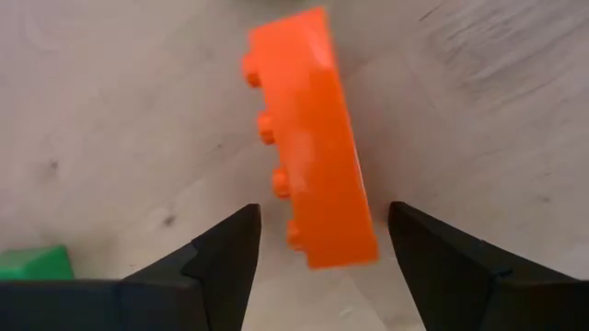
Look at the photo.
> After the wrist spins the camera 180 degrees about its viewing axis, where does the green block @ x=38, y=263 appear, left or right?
right
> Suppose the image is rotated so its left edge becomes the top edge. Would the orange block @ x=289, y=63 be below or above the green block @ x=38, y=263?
below
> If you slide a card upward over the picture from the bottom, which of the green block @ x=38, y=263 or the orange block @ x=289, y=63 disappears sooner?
the green block
